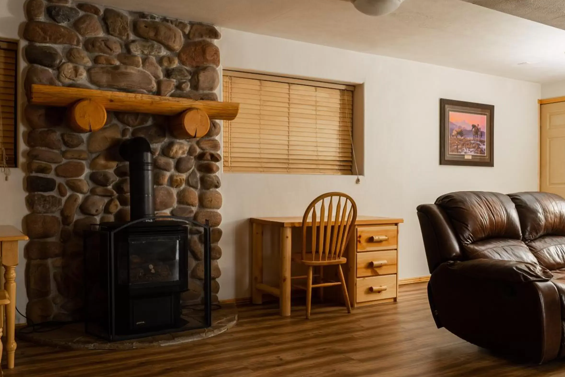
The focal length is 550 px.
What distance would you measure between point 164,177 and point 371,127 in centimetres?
215

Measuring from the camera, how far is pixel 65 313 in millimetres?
3923

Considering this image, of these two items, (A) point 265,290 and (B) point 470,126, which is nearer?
(A) point 265,290

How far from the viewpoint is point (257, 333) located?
12.3ft

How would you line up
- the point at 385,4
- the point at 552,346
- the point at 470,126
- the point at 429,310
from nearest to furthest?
the point at 552,346
the point at 385,4
the point at 429,310
the point at 470,126

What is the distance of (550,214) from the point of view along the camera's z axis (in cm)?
406

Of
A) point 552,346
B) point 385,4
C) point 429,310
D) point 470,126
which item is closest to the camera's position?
point 552,346

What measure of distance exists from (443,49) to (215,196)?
2.55m

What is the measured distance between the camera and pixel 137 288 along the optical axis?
352 cm

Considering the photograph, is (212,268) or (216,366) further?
(212,268)

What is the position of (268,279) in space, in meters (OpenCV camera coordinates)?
(-0.12, 0.79, 4.78)

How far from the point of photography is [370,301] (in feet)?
15.1

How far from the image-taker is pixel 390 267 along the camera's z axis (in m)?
4.66

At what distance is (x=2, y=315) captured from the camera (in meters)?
2.85

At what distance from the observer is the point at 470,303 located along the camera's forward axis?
3190 mm

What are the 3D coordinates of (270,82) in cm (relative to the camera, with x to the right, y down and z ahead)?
(-10, -94, 495)

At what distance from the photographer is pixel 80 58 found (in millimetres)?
3976

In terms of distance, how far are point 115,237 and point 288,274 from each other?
54.1 inches

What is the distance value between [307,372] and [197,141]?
7.05 feet

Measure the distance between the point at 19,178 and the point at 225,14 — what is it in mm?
1882

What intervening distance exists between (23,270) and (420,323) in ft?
9.22

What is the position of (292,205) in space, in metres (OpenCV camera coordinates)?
(0.09, 0.15, 4.93)

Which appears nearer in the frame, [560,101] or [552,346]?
[552,346]
